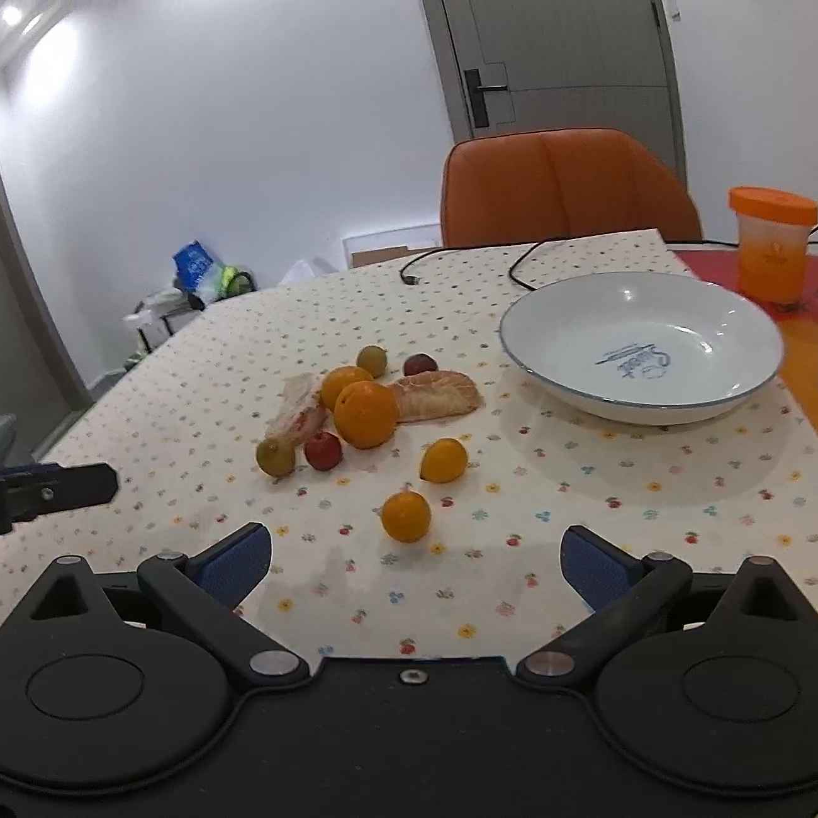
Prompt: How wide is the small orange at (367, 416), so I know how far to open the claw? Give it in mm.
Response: 40

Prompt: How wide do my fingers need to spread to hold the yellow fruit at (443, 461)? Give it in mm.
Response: 25

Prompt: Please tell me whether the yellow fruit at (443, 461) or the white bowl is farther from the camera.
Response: white bowl

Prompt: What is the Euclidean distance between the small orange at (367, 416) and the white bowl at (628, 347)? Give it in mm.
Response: 201

